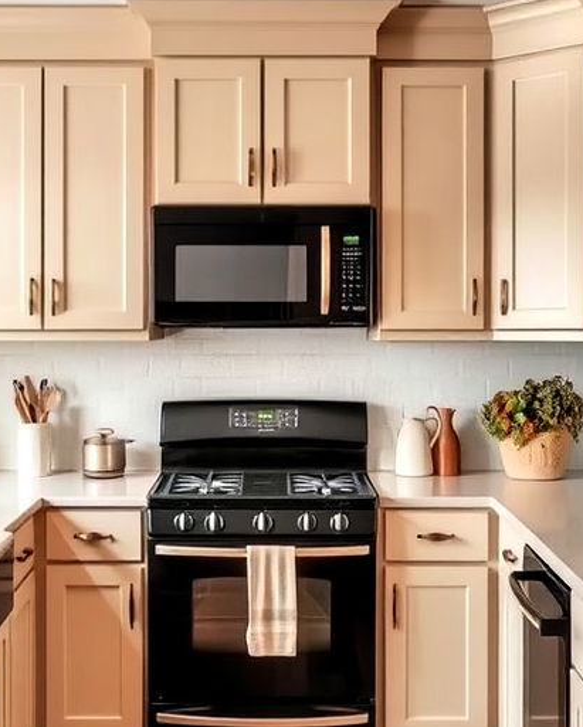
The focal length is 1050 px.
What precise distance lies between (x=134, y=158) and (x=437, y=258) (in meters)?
1.04

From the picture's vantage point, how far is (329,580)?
10.5ft

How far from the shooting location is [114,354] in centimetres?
375

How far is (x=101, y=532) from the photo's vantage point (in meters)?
3.19

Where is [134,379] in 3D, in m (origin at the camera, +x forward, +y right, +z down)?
(3.76, -0.57, 0.06)

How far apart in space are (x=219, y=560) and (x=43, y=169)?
138cm

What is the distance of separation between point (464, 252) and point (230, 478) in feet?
3.48

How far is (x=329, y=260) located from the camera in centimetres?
335

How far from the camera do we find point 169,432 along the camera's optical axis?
3694 mm

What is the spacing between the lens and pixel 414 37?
3.42 metres

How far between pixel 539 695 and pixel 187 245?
67.1 inches

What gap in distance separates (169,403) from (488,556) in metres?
1.24

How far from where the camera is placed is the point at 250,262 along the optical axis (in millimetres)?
3363

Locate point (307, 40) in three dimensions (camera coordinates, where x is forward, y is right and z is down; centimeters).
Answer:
(335, 5, -102)

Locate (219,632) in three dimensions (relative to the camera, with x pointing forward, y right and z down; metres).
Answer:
(3.19, -0.22, 0.83)

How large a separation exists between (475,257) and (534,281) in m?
0.20

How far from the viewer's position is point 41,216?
339cm

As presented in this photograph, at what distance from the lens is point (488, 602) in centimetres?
323
